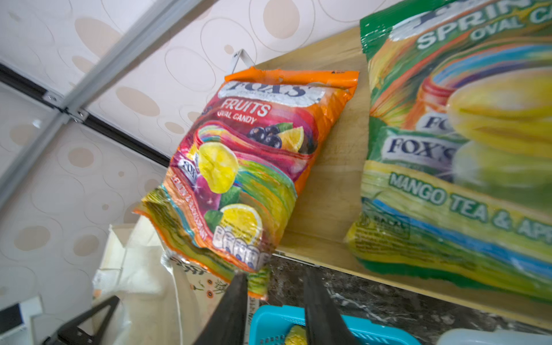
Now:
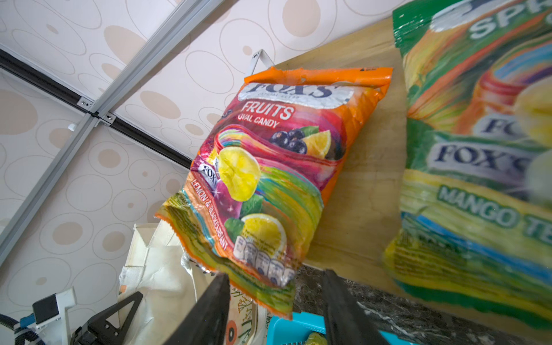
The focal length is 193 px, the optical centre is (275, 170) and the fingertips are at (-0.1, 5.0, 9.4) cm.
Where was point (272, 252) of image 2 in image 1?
[248, 238]
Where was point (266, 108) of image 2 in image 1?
[244, 105]
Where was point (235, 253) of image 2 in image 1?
[215, 242]
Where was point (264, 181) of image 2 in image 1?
[242, 173]
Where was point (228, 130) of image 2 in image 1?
[208, 126]
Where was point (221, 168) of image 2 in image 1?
[201, 163]
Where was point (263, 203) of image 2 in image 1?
[241, 194]
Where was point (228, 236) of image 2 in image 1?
[207, 227]
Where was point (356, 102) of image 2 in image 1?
[327, 101]
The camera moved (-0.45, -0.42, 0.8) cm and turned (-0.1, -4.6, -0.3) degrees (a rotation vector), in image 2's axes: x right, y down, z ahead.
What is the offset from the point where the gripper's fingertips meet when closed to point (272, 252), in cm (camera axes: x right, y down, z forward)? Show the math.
In image 1: (248, 238)
Lens distortion: small, but non-square pixels can throw off triangulation
Depth ≈ 9.2 cm
Right of the camera ≈ -0.2 cm
Down from the camera ≈ 3.6 cm
From the fingertips = (right, down, depth) - fingertips = (-0.2, 3.6, 9.2) - (-0.1, 5.0, 9.4) = (-0.1, -1.4, -0.2) cm
Would closing now pinch that exact spot? maybe
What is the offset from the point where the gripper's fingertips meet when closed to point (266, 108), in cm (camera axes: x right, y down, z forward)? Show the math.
In image 1: (244, 105)
Lens distortion: small
With the camera's turn undone = (244, 105) rotated by (0.1, 4.6, 0.3) degrees = (260, 105)
Parallax in x = 260 - 266 = -6 px, too small to triangulate
Depth ≈ 12.1 cm
Right of the camera ≈ -0.6 cm
Down from the camera ≈ -3.7 cm
From the fingertips = (right, down, depth) - fingertips = (-0.6, -3.7, 12.1) - (-0.1, 5.0, 9.4) = (-0.5, -8.7, 2.7) cm
Would closing now pinch that exact spot? no
